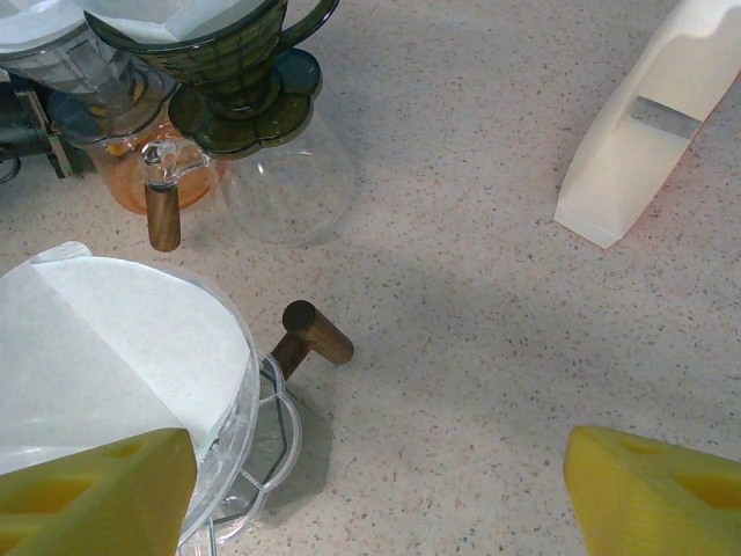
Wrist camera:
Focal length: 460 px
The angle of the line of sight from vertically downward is 25 deg.
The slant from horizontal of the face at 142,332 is 50 deg.
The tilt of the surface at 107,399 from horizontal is 34 deg.
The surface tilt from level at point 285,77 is 6 deg.
